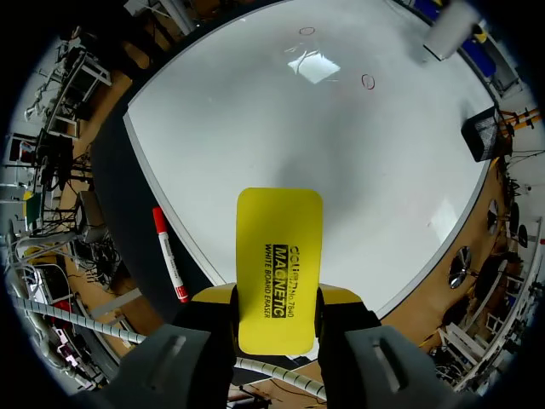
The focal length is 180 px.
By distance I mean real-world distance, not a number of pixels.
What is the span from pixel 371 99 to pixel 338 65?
74 millimetres

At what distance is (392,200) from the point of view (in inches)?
7.51

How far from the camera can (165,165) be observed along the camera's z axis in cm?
22.0

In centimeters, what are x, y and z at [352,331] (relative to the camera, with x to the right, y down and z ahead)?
(2.9, 4.8, 5.3)

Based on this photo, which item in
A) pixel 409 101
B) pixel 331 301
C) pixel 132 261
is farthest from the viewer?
pixel 132 261

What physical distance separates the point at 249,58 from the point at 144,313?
1.534 m

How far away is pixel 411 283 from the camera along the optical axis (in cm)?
18.8

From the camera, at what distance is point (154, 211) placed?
217 millimetres

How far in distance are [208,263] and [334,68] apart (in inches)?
12.91

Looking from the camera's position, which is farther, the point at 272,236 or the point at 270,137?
the point at 270,137

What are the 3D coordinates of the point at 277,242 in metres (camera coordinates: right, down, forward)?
(0.000, 0.017, 0.092)

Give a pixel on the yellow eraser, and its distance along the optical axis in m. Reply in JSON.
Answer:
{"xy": [279, 265], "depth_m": 0.090}

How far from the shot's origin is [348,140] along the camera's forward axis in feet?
0.641

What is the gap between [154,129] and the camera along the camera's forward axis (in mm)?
224

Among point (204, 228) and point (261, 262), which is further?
point (204, 228)

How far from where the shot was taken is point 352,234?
0.644 ft

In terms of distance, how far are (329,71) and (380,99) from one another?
0.084 meters

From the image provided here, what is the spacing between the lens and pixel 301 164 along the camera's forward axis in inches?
7.94
